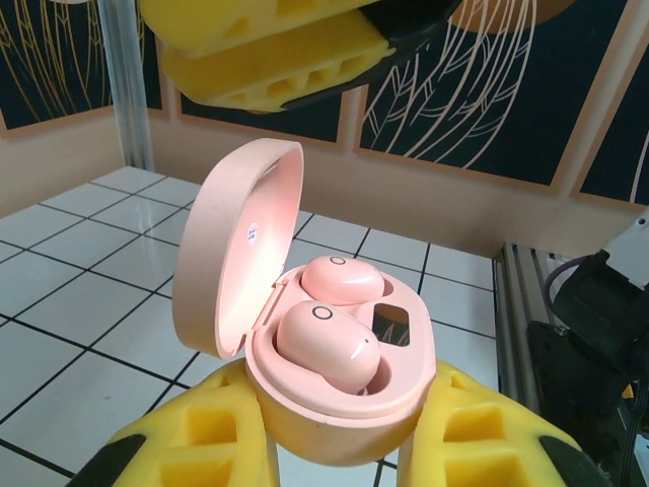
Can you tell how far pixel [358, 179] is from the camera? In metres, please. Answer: Close to 0.714m.
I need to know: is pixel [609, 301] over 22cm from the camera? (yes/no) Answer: Yes.
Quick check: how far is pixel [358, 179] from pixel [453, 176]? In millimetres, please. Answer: About 162mm apart.
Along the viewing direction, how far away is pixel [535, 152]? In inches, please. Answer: Roughly 23.8in.
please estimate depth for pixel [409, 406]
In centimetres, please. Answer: It's about 7.2cm away.
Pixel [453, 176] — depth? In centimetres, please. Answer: I'd say 66.0cm.
